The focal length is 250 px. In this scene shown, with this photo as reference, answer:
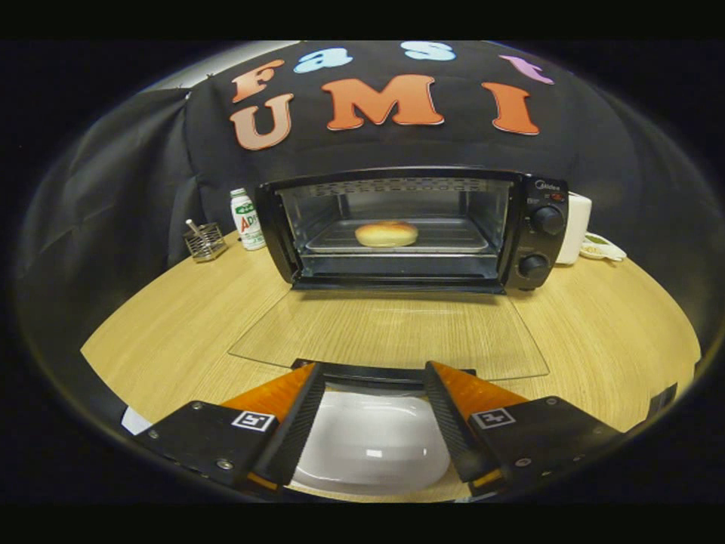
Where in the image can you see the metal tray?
[337, 242]

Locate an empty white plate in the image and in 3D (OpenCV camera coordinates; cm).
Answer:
(371,442), at (0.5, 14.3, 14.0)

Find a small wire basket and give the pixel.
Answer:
(205, 241)

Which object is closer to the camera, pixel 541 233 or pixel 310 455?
pixel 310 455

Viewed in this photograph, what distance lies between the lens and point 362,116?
2.062ft

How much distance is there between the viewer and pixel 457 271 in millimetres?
284

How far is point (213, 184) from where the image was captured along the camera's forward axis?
895 millimetres

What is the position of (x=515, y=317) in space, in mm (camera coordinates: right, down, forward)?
(177, 60, 244)

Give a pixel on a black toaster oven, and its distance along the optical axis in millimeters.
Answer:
[546, 242], 213 millimeters

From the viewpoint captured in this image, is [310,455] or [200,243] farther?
[200,243]

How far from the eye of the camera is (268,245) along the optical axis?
0.323 meters

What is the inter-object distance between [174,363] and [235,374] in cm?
11.7

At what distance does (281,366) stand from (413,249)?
21.0 cm

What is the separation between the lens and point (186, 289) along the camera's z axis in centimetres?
44.3

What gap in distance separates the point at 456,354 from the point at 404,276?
12.8cm

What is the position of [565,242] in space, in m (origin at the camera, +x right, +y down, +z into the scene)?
(0.327, -0.059, 0.299)

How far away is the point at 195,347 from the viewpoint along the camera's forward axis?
0.874 feet

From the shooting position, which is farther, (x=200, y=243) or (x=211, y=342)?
(x=200, y=243)

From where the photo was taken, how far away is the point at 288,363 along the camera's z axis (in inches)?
9.06

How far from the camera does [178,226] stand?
0.854m

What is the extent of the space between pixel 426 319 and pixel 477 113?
0.710 meters

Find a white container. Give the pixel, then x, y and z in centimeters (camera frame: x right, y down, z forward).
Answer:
[575, 227], at (33.9, -8.9, 28.1)

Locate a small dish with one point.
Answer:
(602, 248)
